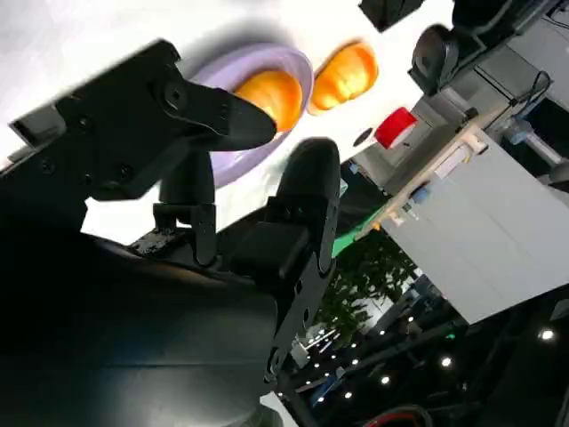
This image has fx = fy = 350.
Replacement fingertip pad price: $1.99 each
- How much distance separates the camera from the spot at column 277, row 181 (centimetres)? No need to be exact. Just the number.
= 63
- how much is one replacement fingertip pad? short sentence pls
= One replacement fingertip pad costs $1.99.
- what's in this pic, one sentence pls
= A black robot gripper is reaching over a white surface toward a light purple plate and two orange-brown, bread-like items, with a cluttered indoor space behind.
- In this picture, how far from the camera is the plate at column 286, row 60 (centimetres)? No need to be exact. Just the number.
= 34
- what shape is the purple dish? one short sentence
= It looks oval or round with a smooth rim.
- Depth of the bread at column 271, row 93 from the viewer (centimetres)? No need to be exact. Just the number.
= 33
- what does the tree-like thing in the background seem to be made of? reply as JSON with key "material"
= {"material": "green leaves"}
